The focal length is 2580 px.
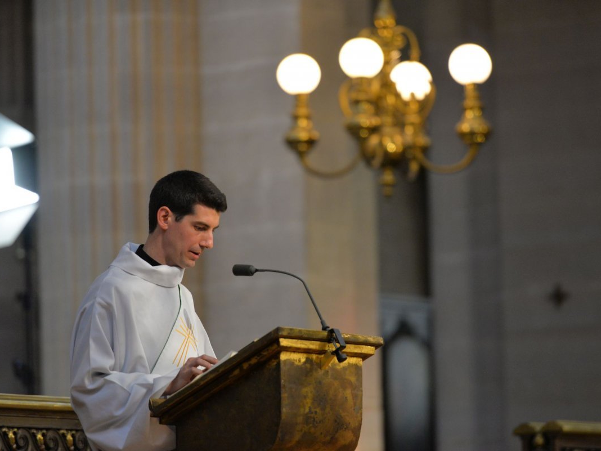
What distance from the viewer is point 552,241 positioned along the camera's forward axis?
22.8 meters

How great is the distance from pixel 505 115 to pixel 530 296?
5.73 feet

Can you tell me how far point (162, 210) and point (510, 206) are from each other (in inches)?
622

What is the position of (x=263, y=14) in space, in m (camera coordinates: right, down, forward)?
(-0.30, -1.67, 20.38)

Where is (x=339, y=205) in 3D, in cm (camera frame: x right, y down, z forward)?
(31, -16, 2056)

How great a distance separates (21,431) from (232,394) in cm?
286

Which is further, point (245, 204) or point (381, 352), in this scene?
point (381, 352)

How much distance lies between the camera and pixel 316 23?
67.2 feet

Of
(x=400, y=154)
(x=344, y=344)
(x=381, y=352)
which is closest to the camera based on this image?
(x=344, y=344)

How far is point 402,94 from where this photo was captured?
1829 centimetres

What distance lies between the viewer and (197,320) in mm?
8213

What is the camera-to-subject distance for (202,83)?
20691 mm

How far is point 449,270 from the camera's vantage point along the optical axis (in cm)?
2471

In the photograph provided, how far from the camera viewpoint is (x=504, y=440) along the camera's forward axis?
23.4m

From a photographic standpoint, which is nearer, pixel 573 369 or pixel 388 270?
pixel 573 369

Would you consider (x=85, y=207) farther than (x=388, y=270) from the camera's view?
No

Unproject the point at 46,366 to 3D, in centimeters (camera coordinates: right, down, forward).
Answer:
(-190, 105, 1937)

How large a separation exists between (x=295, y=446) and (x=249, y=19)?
45.5 ft

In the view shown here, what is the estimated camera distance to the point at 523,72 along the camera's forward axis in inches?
924

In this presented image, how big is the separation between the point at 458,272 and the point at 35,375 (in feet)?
16.4

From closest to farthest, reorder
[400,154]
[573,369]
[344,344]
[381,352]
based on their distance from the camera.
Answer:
[344,344] < [400,154] < [573,369] < [381,352]

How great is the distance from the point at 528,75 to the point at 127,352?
1626 centimetres

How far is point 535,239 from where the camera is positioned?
23.0 meters
